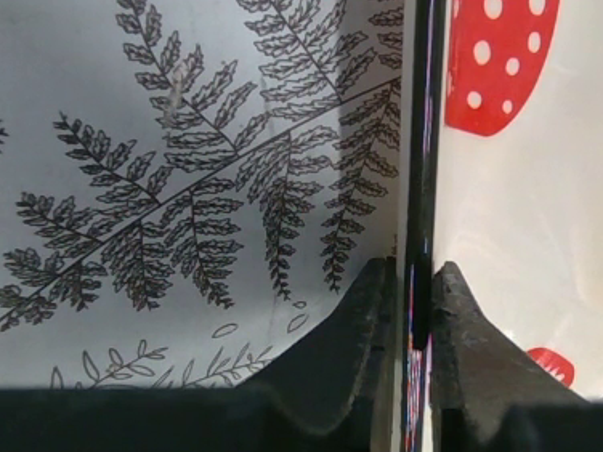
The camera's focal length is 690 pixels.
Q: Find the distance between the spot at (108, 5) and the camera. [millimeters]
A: 94
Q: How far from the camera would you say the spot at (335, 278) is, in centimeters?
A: 14.4
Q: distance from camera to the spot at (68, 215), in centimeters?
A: 10.5
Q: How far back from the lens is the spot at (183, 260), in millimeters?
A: 120
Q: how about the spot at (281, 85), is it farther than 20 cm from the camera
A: No.
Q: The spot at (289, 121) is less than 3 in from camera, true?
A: No.
